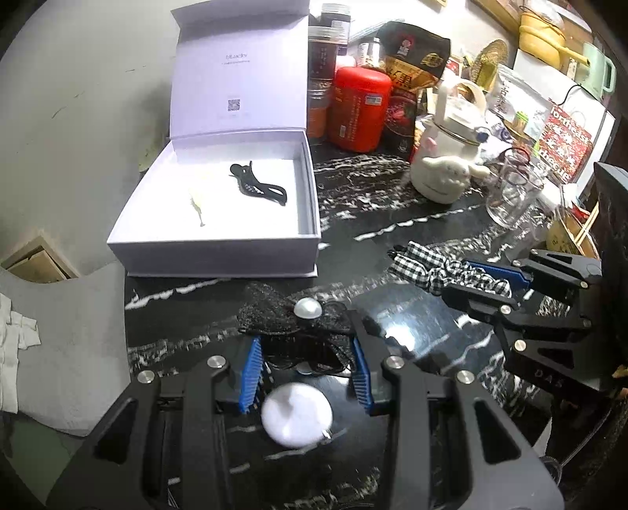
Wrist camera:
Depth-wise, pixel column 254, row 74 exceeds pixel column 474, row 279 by 16 cm.
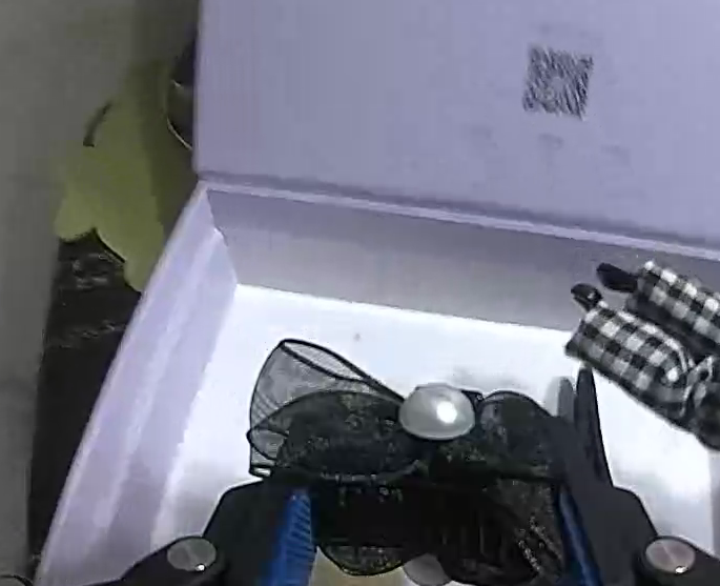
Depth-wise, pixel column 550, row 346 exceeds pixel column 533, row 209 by 4 cm.
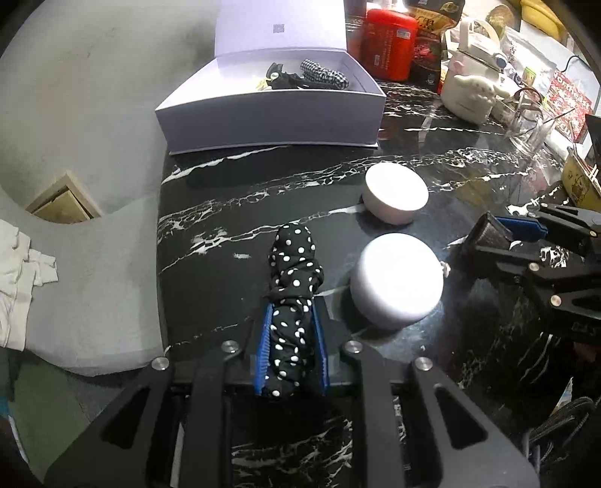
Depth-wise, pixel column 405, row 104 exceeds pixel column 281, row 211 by 11 cm.
